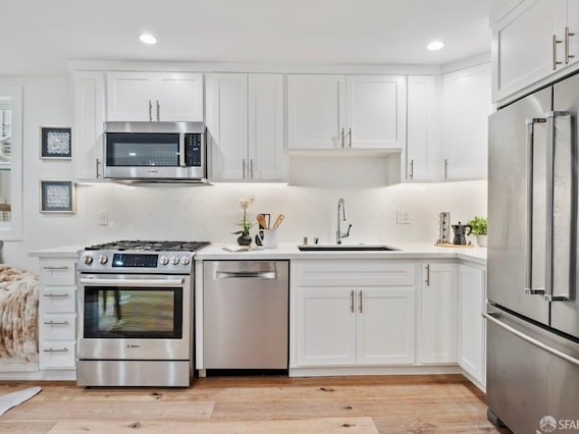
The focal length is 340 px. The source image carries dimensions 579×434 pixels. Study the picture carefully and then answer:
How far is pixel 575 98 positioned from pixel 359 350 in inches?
75.6

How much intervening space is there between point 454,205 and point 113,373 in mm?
3031

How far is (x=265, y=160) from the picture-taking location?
2.78 meters

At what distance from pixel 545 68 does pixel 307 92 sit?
159 cm

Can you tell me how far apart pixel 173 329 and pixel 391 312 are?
155 cm

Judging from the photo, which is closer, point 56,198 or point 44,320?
point 44,320

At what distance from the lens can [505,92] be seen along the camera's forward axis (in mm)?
1898

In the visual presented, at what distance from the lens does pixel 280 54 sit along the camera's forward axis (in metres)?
2.61

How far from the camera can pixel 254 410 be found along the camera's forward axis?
2129 millimetres

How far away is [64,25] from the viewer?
2.18m

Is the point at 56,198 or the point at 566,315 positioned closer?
the point at 566,315

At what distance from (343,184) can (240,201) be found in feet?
3.08

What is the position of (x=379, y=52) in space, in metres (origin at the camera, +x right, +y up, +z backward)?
(0.68, 1.24, -2.60)

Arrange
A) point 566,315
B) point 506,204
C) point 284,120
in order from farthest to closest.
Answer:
point 284,120 → point 506,204 → point 566,315

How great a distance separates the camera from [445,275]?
2.52 m

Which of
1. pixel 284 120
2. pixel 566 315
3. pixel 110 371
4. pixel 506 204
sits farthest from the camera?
pixel 284 120

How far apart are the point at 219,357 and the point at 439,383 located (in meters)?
1.58

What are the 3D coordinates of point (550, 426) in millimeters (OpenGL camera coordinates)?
(1122, -899, -1500)

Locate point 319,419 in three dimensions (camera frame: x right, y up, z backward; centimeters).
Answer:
(18, -120, -204)

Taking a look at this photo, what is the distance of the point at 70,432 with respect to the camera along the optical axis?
189 centimetres

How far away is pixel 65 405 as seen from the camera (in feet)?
7.05

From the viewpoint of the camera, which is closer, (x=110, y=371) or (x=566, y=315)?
(x=566, y=315)

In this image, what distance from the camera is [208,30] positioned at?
2.25m
